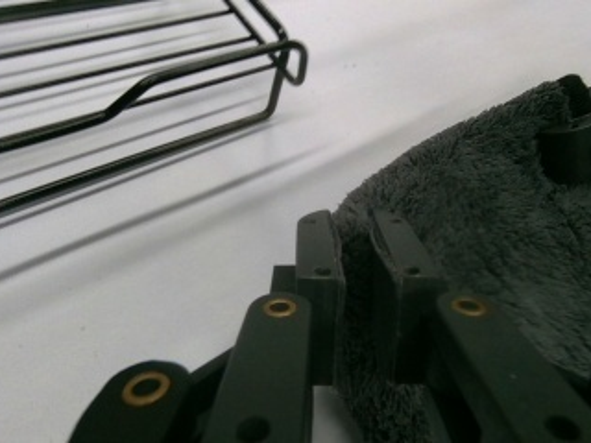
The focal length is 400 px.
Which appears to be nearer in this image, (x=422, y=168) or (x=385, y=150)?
(x=422, y=168)

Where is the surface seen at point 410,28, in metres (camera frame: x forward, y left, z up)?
(0.258, -0.075, 0.126)

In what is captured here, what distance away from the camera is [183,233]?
155mm

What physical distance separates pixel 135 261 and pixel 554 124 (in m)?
0.164

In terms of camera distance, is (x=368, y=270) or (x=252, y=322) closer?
(x=252, y=322)

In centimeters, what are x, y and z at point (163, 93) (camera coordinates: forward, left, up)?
(19.0, 6.2, 6.0)

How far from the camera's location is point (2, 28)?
191 mm

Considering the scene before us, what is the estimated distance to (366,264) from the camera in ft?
0.319

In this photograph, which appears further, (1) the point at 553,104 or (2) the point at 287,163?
(2) the point at 287,163

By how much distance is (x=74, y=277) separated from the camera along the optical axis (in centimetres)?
13.9

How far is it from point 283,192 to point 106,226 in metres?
0.070

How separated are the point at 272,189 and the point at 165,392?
0.122m

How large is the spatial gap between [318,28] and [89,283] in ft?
0.621

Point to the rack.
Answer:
[100, 102]

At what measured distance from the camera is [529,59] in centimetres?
26.7

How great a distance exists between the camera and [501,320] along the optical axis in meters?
0.062

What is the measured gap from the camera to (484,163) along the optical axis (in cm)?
14.7

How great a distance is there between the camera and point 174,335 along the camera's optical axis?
13.5 centimetres
